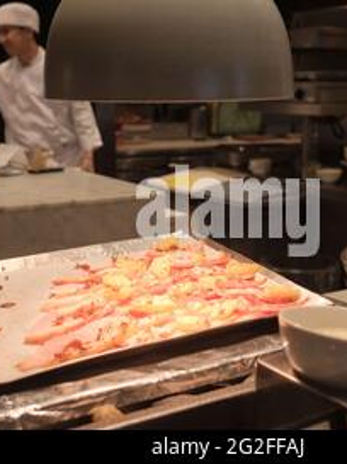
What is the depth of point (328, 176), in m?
4.16
